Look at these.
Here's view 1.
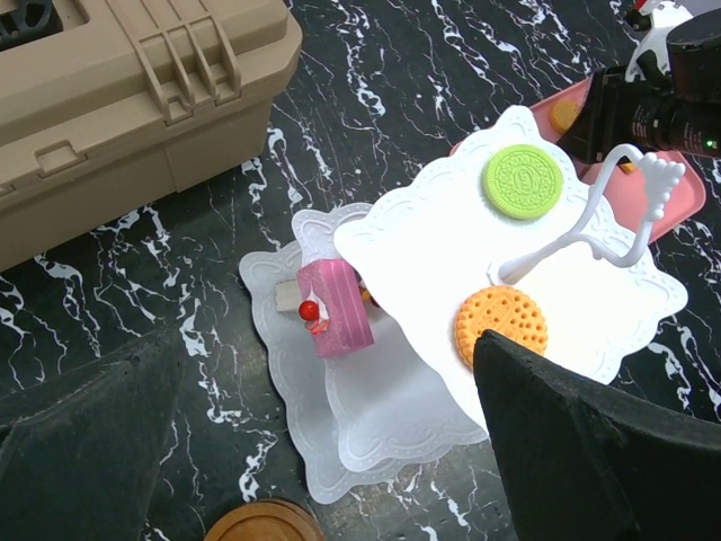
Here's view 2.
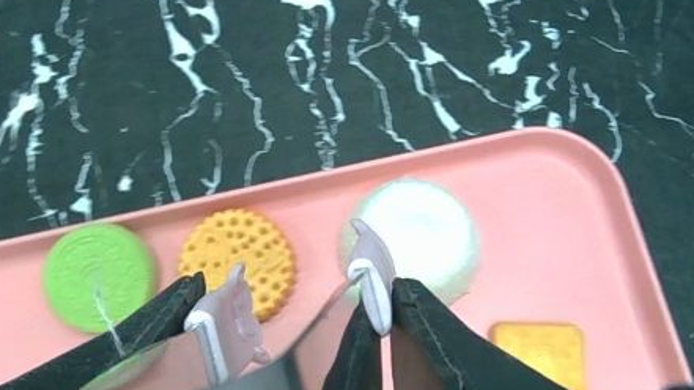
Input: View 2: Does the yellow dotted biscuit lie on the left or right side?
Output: left
